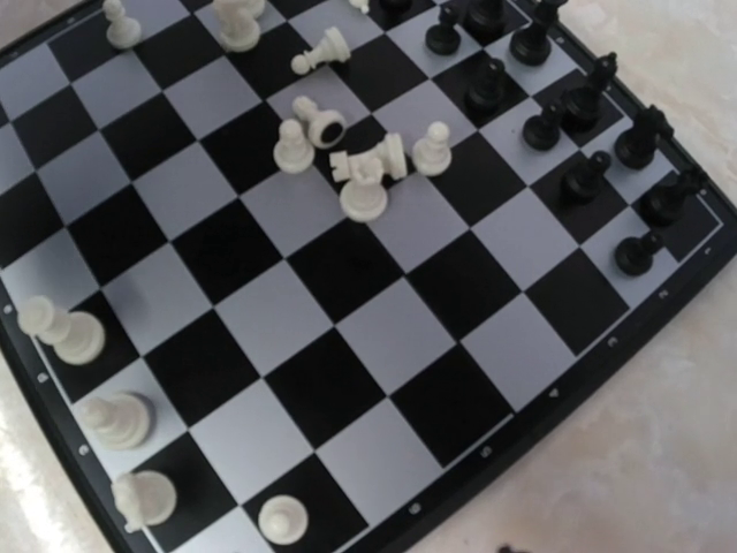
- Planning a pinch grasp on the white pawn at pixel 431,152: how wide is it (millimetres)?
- 14 mm
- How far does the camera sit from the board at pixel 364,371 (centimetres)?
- 21 cm
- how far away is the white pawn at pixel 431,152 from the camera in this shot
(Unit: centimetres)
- 22 cm
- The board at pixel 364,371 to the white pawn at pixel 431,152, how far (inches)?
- 3 in
